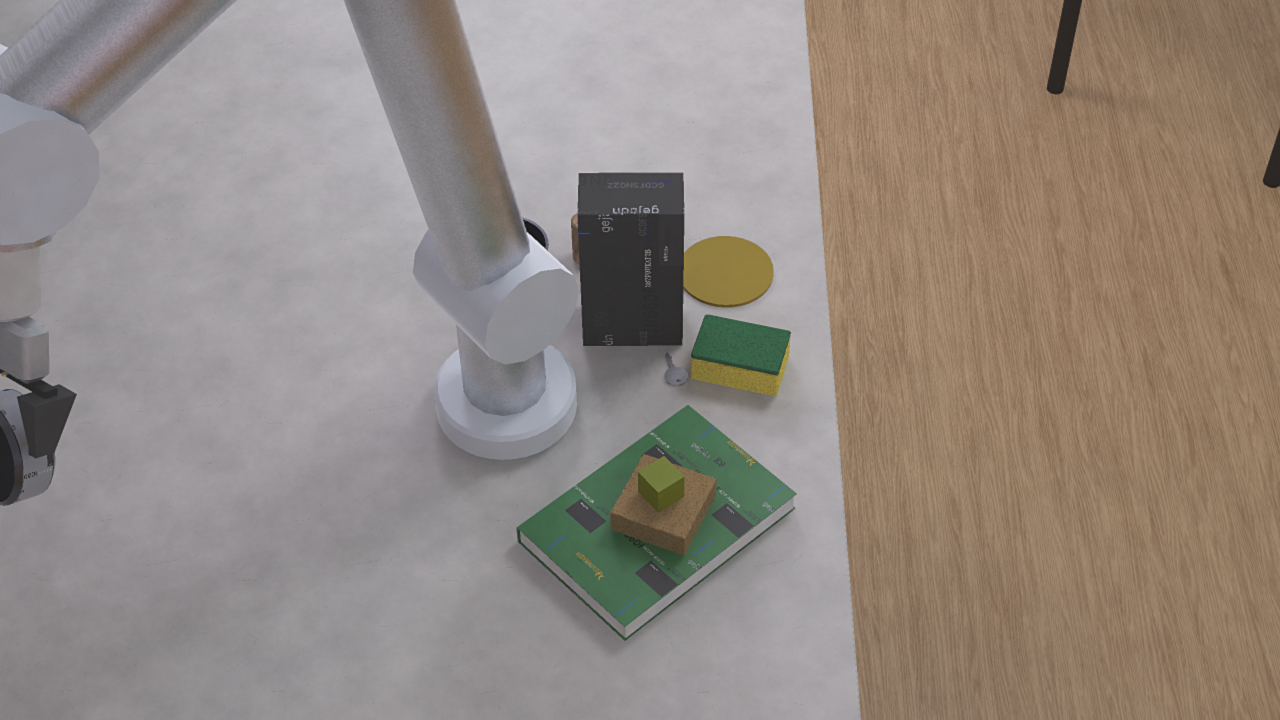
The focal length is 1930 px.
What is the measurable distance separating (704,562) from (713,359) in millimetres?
230

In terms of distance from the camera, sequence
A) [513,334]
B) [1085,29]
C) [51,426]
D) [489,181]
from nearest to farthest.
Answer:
[51,426]
[489,181]
[513,334]
[1085,29]

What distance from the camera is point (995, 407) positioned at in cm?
271.6

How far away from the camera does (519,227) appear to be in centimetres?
166.7

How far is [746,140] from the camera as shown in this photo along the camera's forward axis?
212.8cm

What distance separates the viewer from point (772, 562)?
1752 millimetres

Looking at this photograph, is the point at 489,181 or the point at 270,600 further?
the point at 270,600

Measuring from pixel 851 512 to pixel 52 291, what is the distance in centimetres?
111.5

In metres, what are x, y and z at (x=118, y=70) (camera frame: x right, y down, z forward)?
(-0.360, -0.200, 1.329)

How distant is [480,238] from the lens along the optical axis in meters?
1.632

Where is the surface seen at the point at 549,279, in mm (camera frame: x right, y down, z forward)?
(-80, -71, 1696)

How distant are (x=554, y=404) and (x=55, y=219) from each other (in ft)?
1.920

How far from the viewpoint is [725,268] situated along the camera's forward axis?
6.538 feet

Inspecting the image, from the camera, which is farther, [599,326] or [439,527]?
[599,326]

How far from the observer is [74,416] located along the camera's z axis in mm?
1872

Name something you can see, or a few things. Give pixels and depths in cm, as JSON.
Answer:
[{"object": "sponge", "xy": [740, 355], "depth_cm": 186.8}, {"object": "coaster", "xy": [726, 271], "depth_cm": 199.0}]

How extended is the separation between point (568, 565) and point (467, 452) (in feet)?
0.593

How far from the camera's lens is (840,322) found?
9.271ft
